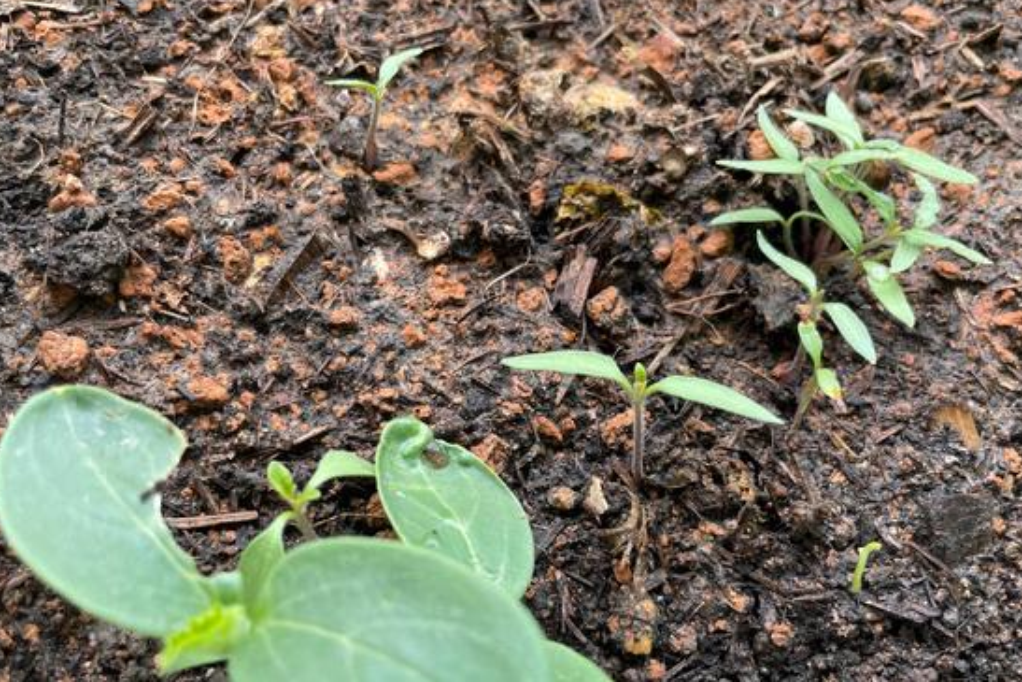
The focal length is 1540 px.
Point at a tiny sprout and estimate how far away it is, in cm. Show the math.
Position in the image: (641, 391)
Opposite edges: (505, 359), (778, 423)
Span in the image = √((778 − 505)² + (423 − 359)²) = 280 px
Real span ≈ 5.0 cm
Distance from the camera = focal length × real span / span in the image = 1540 × 5.0 / 280 = 27.5 cm
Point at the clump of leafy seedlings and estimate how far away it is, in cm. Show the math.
Position in the image: (851, 227)
Opposite edges: (832, 92), (839, 398)
Span in the image = √((839 − 832)² + (398 − 92)²) = 306 px
Real span ≈ 6.3 cm
Distance from the camera = focal length × real span / span in the image = 1540 × 6.3 / 306 = 31.7 cm
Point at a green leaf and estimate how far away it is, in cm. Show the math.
Position in the image: (96, 507)
Opposite edges: (38, 395), (163, 636)
Span in the image = √((163 − 38)² + (636 − 395)²) = 271 px
Real span ≈ 4.0 cm
Distance from the camera = focal length × real span / span in the image = 1540 × 4.0 / 271 = 22.7 cm
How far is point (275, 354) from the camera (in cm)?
30.0
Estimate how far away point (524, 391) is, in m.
0.30
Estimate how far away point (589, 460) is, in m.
0.30
